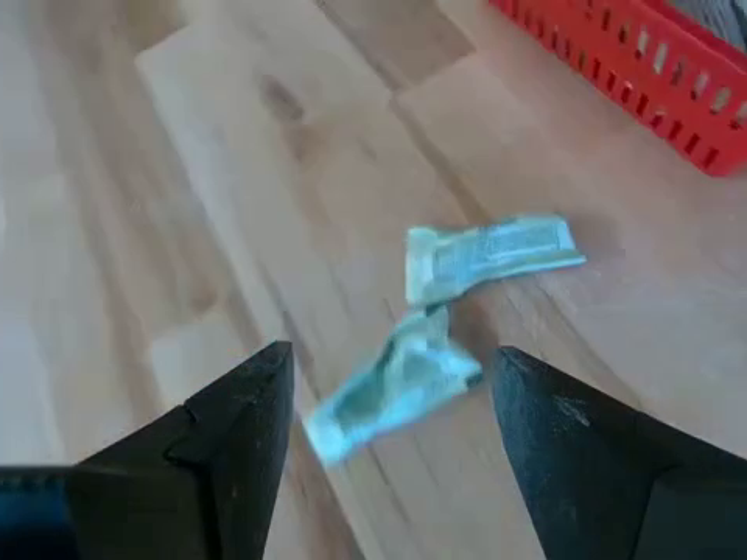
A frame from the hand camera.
### How much should the hand move up or down, in its own frame, to line up with the red basket located at (699,92)? Tell me briefly.
Estimate: 58 millimetres up.

### Based on this wrist cam shot, is the red basket located at (699,92) left of where the TCP is now?
No

### How much more must the gripper move forward for its fingers to be level with the red basket located at (699,92)? Tell me briefly.
Still 61 millimetres.

